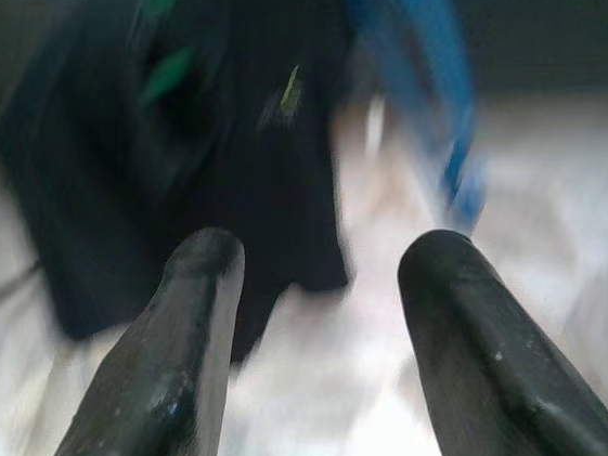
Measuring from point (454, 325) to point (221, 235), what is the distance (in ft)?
0.160

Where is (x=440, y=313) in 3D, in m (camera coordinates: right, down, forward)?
(0.025, 0.016, 0.079)

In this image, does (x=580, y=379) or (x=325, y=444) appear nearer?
(x=580, y=379)

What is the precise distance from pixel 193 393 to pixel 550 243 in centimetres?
104.0

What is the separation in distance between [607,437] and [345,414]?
2.456ft

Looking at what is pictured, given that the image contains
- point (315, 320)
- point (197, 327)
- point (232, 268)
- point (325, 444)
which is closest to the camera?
point (197, 327)

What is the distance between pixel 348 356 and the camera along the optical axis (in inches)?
31.97

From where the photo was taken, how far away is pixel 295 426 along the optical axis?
73.6 centimetres

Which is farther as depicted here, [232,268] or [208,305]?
[232,268]

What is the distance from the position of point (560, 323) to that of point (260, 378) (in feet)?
1.894

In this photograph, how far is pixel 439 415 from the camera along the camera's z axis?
8.2 cm

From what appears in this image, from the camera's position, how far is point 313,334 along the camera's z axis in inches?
33.26

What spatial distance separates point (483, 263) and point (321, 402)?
74.1 centimetres

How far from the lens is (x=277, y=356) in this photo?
2.685 ft

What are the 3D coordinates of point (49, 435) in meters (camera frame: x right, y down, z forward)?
(-0.451, 0.369, 0.743)

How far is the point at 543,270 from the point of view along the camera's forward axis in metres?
0.906

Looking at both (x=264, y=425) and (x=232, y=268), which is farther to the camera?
(x=264, y=425)

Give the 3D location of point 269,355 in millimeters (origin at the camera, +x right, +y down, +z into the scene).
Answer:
(-66, 243, 821)

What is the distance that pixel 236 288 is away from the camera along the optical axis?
0.090 m

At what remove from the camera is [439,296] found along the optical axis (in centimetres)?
8.0

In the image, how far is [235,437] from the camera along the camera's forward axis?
72.7 cm

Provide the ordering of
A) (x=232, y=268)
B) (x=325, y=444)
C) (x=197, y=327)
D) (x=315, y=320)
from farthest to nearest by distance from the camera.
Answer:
(x=315, y=320)
(x=325, y=444)
(x=232, y=268)
(x=197, y=327)
